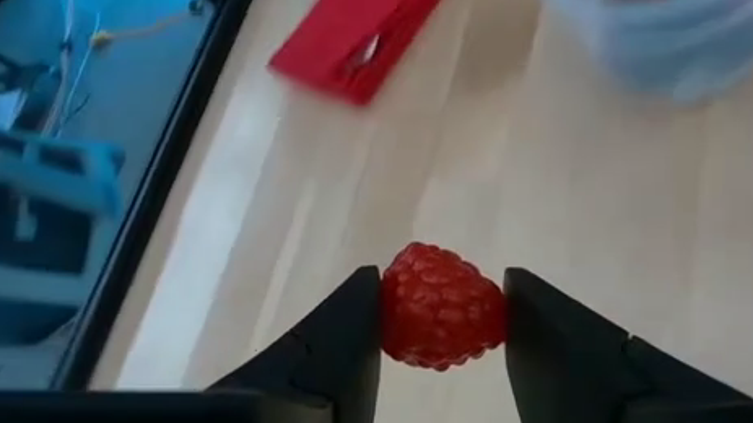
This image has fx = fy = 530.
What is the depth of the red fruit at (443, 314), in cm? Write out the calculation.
Physical span ~ 2.3 cm
Endpoints: (443, 249), (443, 370)
Span in pixels = 370 - 249 = 121 px
Distance from the camera = focal length * physical span / span in pixels = 530 * 2.3 / 121 = 10.1 cm
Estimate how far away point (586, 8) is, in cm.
21.2
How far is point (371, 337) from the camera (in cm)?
9.2
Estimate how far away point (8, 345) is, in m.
1.102
